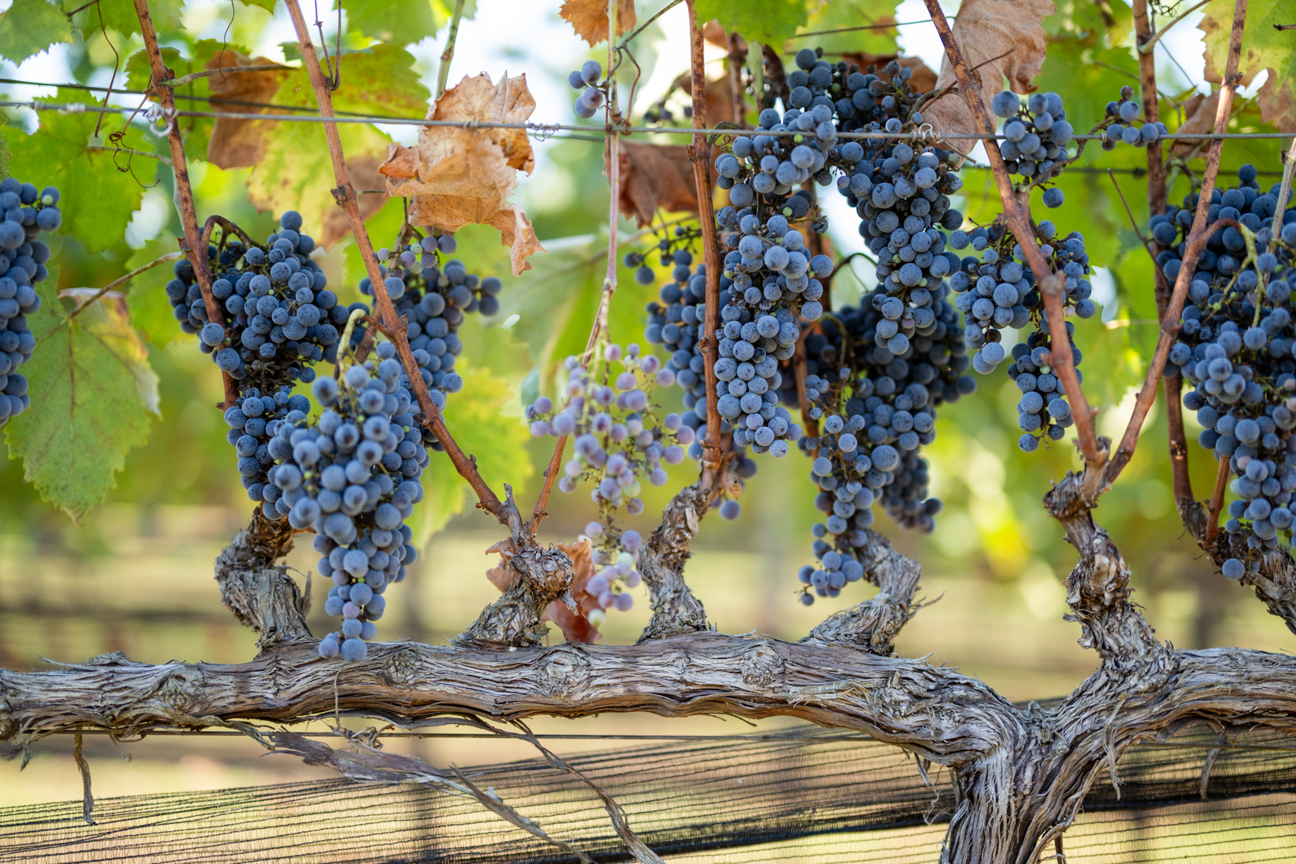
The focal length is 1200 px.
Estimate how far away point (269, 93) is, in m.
0.883
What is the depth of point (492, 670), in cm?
70.6
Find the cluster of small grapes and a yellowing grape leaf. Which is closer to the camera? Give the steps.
Cluster of small grapes: pixel (352, 490), depth ~ 61.1 cm
Yellowing grape leaf: pixel (469, 164), depth ~ 69.5 cm
Compare the depths: 61.1 < 69.5
Closer: cluster of small grapes
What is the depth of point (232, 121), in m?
0.858
